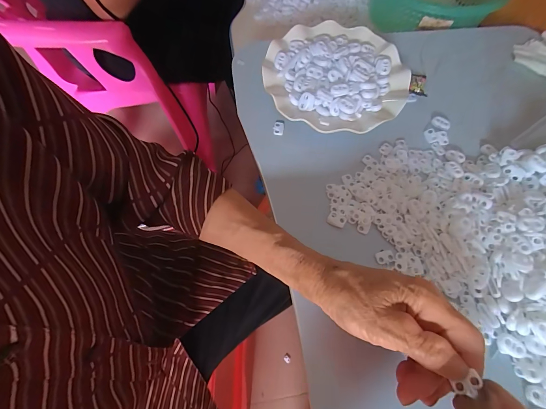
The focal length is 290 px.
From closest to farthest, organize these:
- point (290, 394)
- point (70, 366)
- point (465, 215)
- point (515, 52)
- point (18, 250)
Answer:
point (18, 250) → point (70, 366) → point (465, 215) → point (515, 52) → point (290, 394)

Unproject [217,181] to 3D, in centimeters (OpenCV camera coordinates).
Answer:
(-6.0, -2.6, 31.8)

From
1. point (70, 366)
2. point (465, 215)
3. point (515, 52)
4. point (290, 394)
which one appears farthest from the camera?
point (290, 394)

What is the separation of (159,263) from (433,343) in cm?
34.4

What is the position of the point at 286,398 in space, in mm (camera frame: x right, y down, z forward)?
(39, 552, 826)

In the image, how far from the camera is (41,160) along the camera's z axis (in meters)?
0.198

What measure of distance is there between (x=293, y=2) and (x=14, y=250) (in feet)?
1.954

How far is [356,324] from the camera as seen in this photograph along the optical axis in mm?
199

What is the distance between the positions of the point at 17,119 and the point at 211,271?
0.308 metres

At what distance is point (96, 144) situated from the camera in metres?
0.240

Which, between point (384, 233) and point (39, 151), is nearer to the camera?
point (39, 151)

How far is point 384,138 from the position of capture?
13.71 inches

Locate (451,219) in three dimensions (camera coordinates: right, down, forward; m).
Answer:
(0.181, 0.015, 0.294)

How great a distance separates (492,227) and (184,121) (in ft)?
2.487

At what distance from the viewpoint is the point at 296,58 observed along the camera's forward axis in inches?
14.66

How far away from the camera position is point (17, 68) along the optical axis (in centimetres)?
18.0

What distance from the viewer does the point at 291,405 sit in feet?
2.683

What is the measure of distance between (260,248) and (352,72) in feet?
0.807

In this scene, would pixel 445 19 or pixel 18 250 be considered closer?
pixel 18 250

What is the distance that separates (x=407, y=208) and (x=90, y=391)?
332 mm

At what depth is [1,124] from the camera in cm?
16.9

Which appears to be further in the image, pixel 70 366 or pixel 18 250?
pixel 70 366

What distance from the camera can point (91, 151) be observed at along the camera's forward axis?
0.774ft
